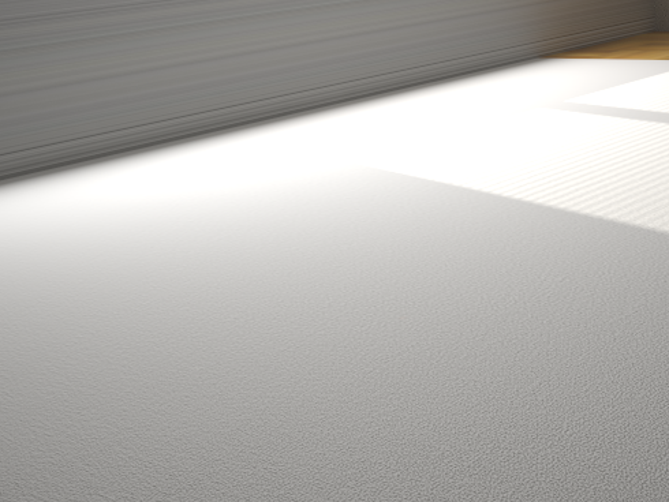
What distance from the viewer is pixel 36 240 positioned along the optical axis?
358 cm

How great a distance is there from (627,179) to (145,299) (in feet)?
5.26

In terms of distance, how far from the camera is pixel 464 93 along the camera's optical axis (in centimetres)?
582

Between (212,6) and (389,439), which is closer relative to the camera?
(389,439)

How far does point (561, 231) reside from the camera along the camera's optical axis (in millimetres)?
3165

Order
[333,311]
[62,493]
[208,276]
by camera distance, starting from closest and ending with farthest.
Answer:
[62,493], [333,311], [208,276]

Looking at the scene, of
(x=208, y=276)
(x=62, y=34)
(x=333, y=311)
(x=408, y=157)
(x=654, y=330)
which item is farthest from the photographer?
(x=62, y=34)

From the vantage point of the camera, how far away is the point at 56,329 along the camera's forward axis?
2729 mm

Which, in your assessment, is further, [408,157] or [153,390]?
[408,157]

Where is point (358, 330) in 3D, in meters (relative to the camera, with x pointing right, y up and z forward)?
(0.05, -0.16, 2.54)

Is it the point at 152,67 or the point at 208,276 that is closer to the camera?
the point at 208,276

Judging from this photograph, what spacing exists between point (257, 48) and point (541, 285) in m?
2.98

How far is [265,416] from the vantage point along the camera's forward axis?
2.14m

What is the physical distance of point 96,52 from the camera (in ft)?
15.8

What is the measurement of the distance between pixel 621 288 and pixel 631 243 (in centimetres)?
37

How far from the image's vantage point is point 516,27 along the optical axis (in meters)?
6.82

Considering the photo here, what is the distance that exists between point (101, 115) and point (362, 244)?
2.01m

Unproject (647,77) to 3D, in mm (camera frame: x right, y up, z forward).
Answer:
(1543, 855, 5845)

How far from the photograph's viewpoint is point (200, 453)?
79.3 inches

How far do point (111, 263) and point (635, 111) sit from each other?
2543 millimetres

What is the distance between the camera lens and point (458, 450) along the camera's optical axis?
193cm

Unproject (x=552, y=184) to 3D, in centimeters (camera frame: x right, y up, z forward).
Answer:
(67, 20, 371)

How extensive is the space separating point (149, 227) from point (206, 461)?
1.72 meters
